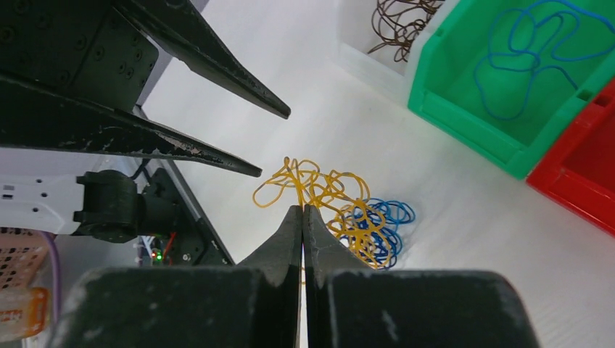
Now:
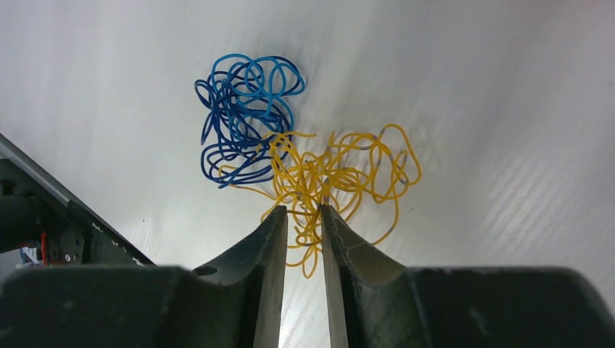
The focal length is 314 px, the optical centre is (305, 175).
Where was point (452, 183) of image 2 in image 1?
hidden
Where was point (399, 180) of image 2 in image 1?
hidden
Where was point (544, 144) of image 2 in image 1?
[546, 321]
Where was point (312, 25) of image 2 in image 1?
[425, 192]
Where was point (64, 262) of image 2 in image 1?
[181, 258]
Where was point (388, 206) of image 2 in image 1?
hidden
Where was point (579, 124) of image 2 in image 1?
[569, 318]
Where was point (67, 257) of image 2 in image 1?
[185, 256]
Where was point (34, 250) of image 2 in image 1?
[151, 238]
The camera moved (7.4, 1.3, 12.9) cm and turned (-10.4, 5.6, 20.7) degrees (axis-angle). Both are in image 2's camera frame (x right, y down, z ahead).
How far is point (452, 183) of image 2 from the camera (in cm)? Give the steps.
In image 1: hidden, so can't triangulate
Estimated depth ≈ 16.4 cm
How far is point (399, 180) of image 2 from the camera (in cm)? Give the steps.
In image 1: hidden, so can't triangulate
Estimated depth ≈ 17.6 cm
